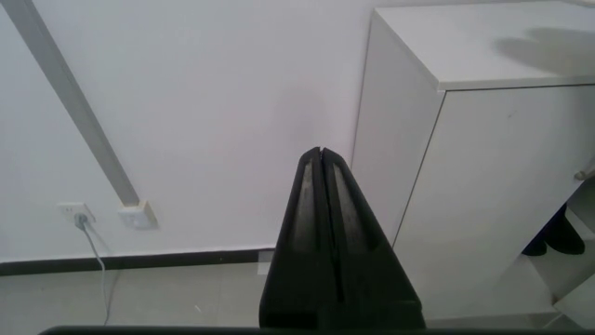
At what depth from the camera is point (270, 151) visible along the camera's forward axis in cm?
78.4

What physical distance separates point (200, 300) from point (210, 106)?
0.69 m

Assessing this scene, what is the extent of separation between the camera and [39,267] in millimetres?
1075

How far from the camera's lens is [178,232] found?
3.263ft

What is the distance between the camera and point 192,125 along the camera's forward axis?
2.370 feet

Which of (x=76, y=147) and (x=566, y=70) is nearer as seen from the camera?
(x=566, y=70)

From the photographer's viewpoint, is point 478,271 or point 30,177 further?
point 30,177

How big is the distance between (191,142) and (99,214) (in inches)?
16.48

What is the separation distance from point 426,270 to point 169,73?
67.4cm

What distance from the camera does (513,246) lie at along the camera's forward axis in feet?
1.95

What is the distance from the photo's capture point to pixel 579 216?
0.78 meters

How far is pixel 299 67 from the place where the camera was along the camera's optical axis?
2.101ft

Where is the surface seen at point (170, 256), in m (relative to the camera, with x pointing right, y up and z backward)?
(-0.435, -0.300, -1.065)

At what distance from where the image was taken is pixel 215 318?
993mm

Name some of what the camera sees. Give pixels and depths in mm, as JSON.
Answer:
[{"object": "black slippers", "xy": [553, 237], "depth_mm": 731}, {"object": "cabinet", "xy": [408, 121], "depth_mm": 443}]

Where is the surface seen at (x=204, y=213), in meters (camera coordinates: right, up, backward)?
(-0.278, -0.131, -0.936)

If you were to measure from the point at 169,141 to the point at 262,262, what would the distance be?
570mm

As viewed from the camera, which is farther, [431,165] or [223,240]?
[223,240]
